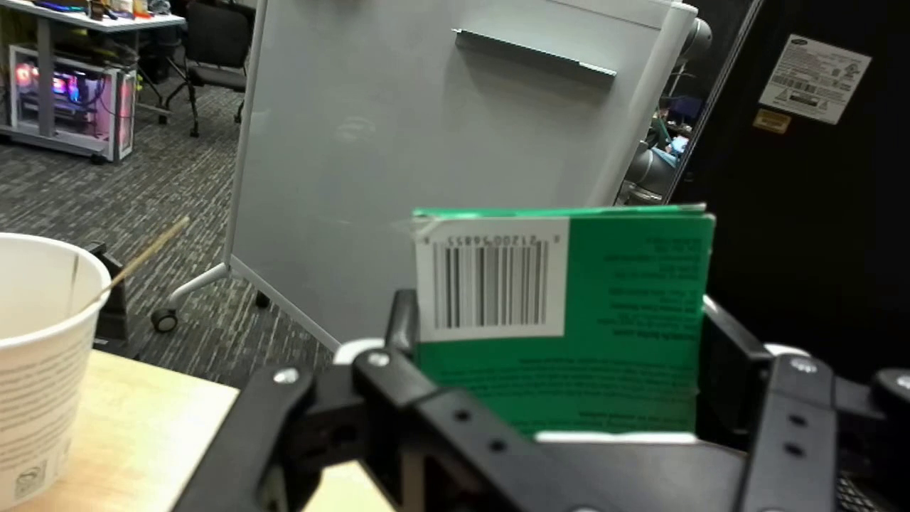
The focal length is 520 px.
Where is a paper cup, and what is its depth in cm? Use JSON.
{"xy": [40, 398], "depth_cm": 22.0}
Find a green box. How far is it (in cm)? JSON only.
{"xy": [633, 285], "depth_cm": 14.5}
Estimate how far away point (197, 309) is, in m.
2.030
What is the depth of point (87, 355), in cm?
24.3
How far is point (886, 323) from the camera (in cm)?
69.3
